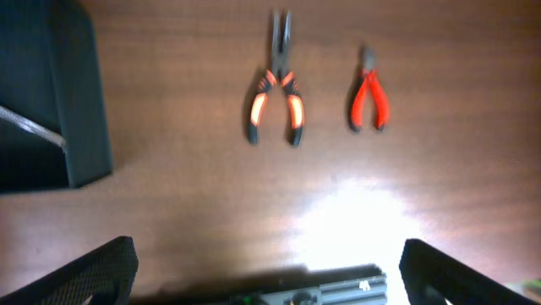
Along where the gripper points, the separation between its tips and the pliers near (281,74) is 279 millimeters.
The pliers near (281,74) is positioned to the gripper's right.
